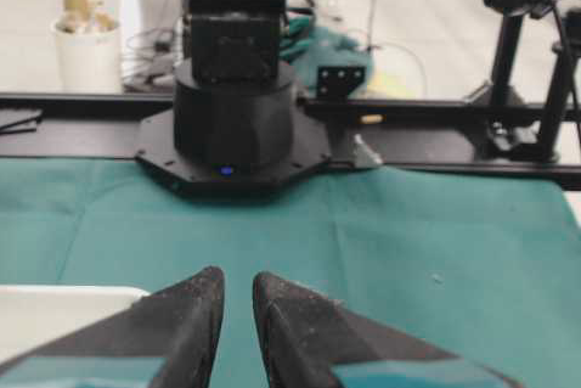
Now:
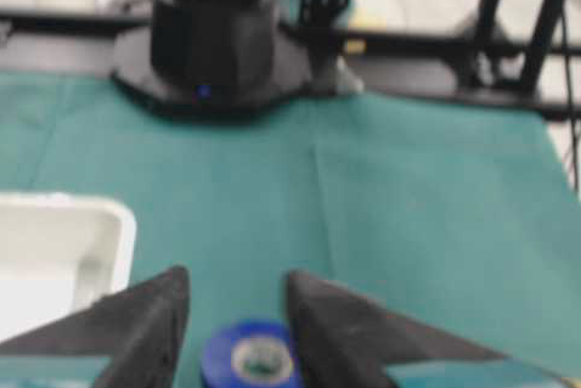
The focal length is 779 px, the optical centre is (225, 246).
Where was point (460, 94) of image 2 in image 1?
[477, 163]
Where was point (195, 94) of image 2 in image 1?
[217, 174]
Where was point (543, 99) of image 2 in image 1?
[560, 164]
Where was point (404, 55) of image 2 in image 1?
[420, 125]
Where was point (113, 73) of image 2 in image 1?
[138, 155]
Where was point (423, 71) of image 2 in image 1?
[440, 141]
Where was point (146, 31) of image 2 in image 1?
[169, 112]
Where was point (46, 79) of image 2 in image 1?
[74, 164]
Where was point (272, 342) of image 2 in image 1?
out of view
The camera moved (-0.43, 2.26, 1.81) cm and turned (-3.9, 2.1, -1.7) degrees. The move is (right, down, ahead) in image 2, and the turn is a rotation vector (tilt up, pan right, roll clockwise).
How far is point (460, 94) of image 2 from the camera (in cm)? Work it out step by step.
Same point in image 1: (477, 163)
Lens distortion: small
Corrected for the turn = (477, 163) rotated by (3.9, -2.1, 1.7) degrees = (451, 117)
Disparity in y = 117 - 94 = 23 px
Pixels from centre = 117 - 246 = -129 px
Depth = (focal length * move down - pixels from centre * move ahead) / disparity = (779 * 2.26 - (-129) * 1.81) / 23 = (1760.54 - (-233.49)) / 23 = 1994.03 / 23 = 86.7 cm
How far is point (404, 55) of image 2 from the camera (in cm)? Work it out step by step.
Same point in image 1: (420, 125)
Lens distortion: small
Corrected for the turn = (420, 125) rotated by (3.9, -2.1, 1.7) degrees = (396, 77)
Disparity in y = 77 - 55 = 22 px
Pixels from centre = 77 - 246 = -169 px
Depth = (focal length * move down - pixels from centre * move ahead) / disparity = (779 * 2.26 - (-169) * 1.81) / 22 = (1760.54 - (-305.89)) / 22 = 2066.43 / 22 = 93.9 cm
